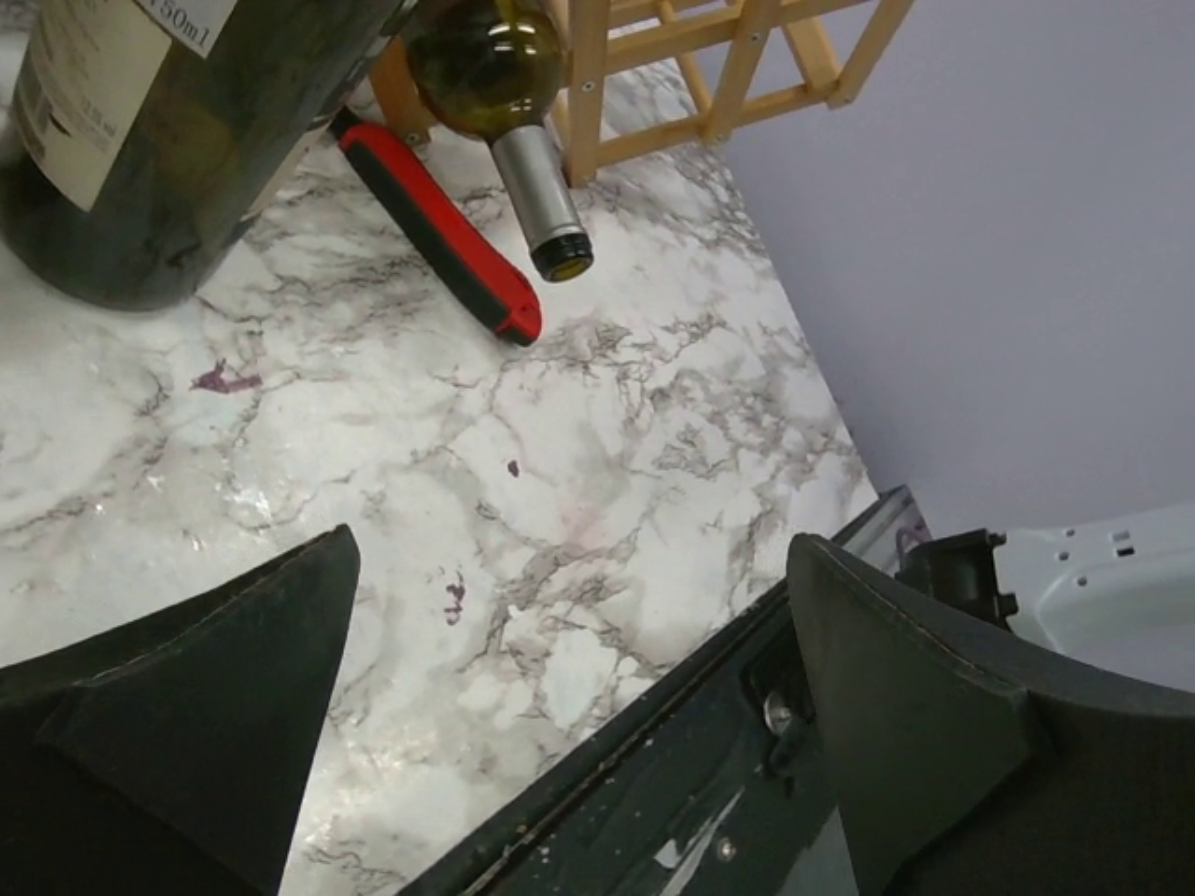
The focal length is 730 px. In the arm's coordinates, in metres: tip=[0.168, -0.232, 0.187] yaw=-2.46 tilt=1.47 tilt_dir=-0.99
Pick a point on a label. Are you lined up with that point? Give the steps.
Label: at (94, 60)
Spot straight below the gripper: (235, 697)
Offset right in the picture ≈ -0.112 m
Offset up in the picture ≈ 0.127 m
Picture right, in the arm's axes = (cos(yaw), sin(yaw)) = (cos(-2.46), sin(-2.46)) = (-0.777, -0.630)
Picture up, in the arm's axes = (-sin(yaw), cos(yaw)) = (0.630, -0.777)
Move = offset right × picture right + offset up × picture up = -0.112 × (-0.777, -0.630) + 0.127 × (0.630, -0.777) = (0.167, -0.028) m
Target = tip + move = (0.168, -0.232) + (0.167, -0.028) = (0.335, -0.260) m
Length of the move = √(0.167² + (-0.028)²) = 0.169 m
Lined up (within 0.02 m)? 0.169 ≥ 0.02, so no
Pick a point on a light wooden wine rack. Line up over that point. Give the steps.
Light wooden wine rack: at (607, 47)
Spot straight below the gripper: (235, 697)
Offset right in the picture ≈ 0.058 m
Offset up in the picture ≈ 0.321 m
Picture right, in the arm's axes = (cos(yaw), sin(yaw)) = (cos(-2.46), sin(-2.46)) = (-0.777, -0.630)
Picture up, in the arm's axes = (-sin(yaw), cos(yaw)) = (0.630, -0.777)
Move = offset right × picture right + offset up × picture up = 0.058 × (-0.777, -0.630) + 0.321 × (0.630, -0.777) = (0.157, -0.286) m
Target = tip + move = (0.168, -0.232) + (0.157, -0.286) = (0.325, -0.518) m
Length of the move = √(0.157² + (-0.286)²) = 0.326 m
Lined up already (within 0.02 m)? 0.326 ≥ 0.02, so no
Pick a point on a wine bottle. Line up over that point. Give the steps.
Wine bottle: at (482, 56)
Spot straight below the gripper: (235, 697)
Offset right in the picture ≈ 0.000 m
Offset up in the picture ≈ 0.272 m
Picture right, in the arm's axes = (cos(yaw), sin(yaw)) = (cos(-2.46), sin(-2.46)) = (-0.777, -0.630)
Picture up, in the arm's axes = (-sin(yaw), cos(yaw)) = (0.630, -0.777)
Move = offset right × picture right + offset up × picture up = 0.000 × (-0.777, -0.630) + 0.272 × (0.630, -0.777) = (0.171, -0.211) m
Target = tip + move = (0.168, -0.232) + (0.171, -0.211) = (0.339, -0.443) m
Length of the move = √(0.171² + (-0.211)²) = 0.272 m
Lined up already (within 0.02 m)? 0.272 ≥ 0.02, so no
